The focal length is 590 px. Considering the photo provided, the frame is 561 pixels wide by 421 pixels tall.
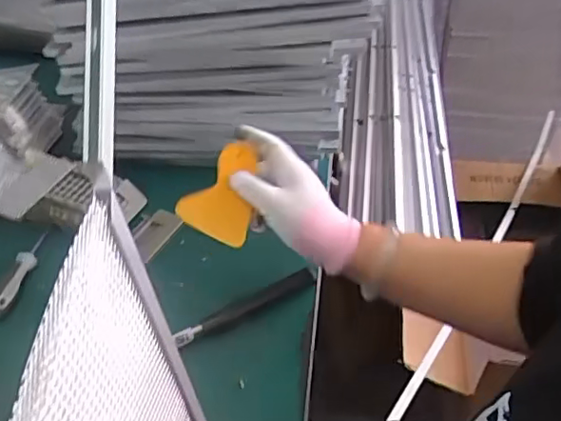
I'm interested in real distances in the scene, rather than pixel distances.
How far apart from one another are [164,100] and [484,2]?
1068mm

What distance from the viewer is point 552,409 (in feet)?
0.965

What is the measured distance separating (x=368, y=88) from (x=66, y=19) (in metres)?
0.669

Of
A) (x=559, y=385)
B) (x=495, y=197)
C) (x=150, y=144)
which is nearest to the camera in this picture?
(x=559, y=385)

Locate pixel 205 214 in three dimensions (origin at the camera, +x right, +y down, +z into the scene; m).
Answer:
(-0.070, 0.004, 0.545)

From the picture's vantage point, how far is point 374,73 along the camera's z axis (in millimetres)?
1138

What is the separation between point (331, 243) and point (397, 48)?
0.737m

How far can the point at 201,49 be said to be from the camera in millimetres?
634

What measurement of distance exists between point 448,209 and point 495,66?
78.1 cm

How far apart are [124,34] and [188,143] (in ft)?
0.609

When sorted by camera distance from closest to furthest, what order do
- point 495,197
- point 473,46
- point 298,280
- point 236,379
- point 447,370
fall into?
point 236,379 → point 298,280 → point 447,370 → point 495,197 → point 473,46

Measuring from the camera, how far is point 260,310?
0.612 m

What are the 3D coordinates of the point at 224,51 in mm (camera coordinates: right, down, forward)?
(-62, -175, 644)

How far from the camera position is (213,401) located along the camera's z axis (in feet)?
1.808

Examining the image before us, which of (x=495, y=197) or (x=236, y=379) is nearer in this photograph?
(x=236, y=379)

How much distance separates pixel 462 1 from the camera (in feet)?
4.774

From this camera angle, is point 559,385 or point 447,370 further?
point 447,370

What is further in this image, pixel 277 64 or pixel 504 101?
pixel 504 101

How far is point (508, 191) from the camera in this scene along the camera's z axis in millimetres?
1226

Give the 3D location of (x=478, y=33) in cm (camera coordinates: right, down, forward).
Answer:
(52.2, -46.5, 154.8)

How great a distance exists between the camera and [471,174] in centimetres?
125.8

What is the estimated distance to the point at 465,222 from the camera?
3.898 feet

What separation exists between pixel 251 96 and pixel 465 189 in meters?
0.684
